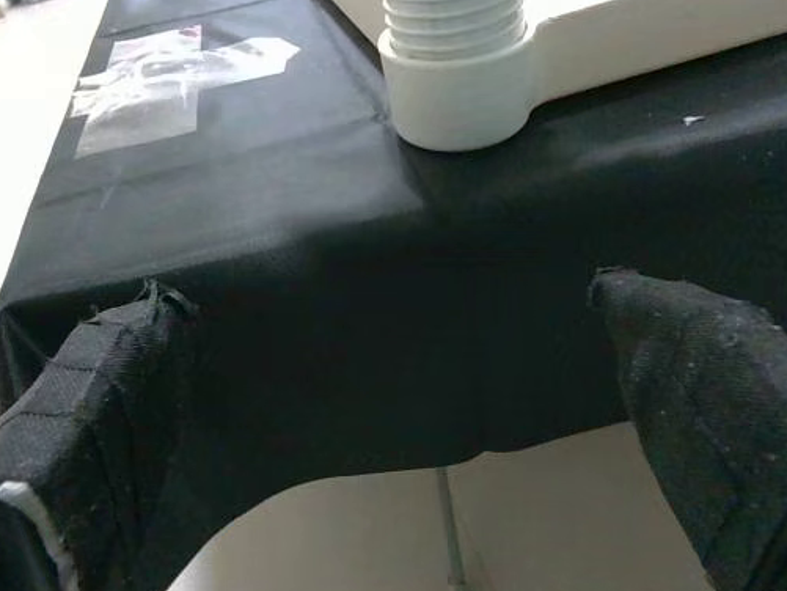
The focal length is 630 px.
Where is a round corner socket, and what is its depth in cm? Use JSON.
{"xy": [450, 107], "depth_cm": 20.2}
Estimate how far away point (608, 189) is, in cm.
18.7
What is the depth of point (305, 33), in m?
0.324
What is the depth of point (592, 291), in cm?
11.8
